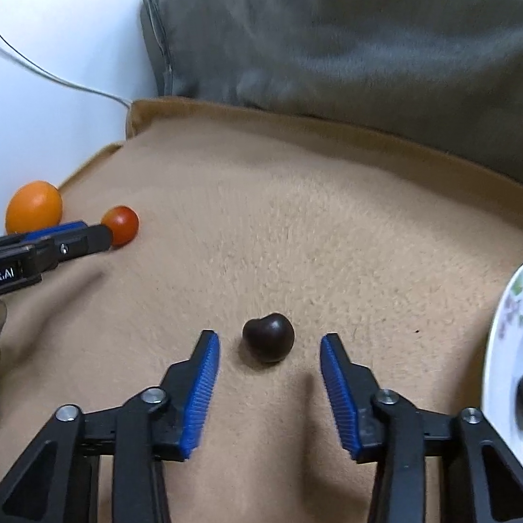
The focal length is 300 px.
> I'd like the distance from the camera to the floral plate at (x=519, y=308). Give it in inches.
4 in
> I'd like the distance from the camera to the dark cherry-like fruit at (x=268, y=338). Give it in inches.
5 in
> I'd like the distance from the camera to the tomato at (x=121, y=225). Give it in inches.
8 in
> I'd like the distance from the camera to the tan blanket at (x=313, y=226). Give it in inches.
7 in
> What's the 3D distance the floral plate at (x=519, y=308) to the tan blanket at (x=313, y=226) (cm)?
13 cm
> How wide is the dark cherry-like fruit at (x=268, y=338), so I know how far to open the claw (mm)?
24 mm
